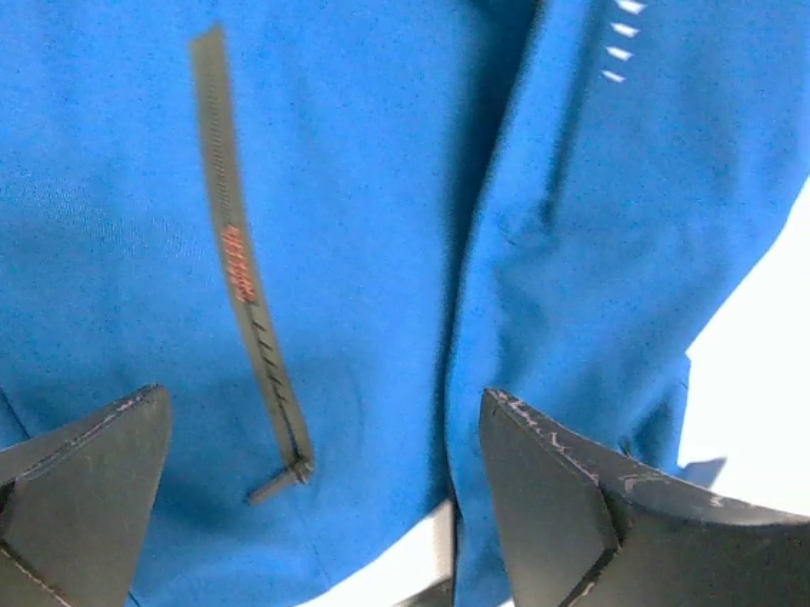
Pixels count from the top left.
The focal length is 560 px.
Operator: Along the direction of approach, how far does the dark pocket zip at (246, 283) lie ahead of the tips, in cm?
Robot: 7.1
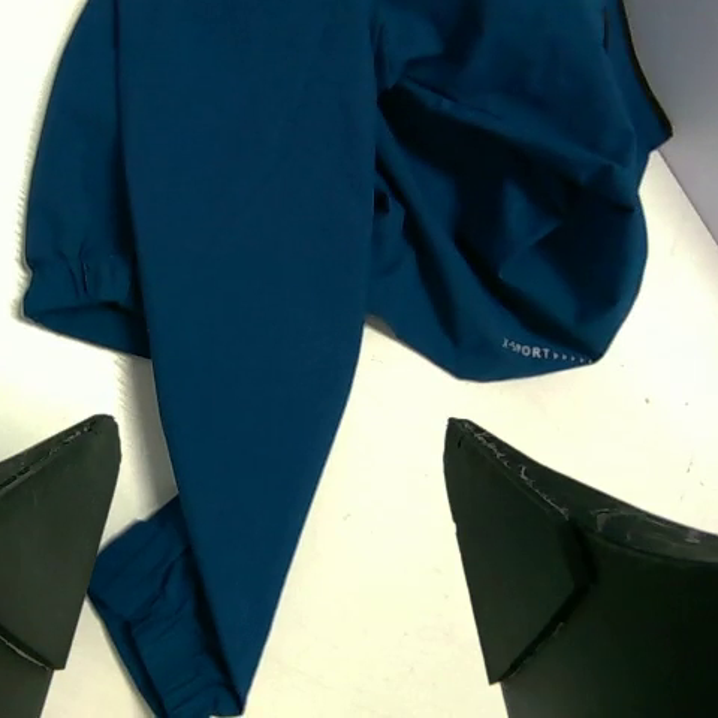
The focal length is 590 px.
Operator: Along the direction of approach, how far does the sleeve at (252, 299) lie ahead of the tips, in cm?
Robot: 18.1
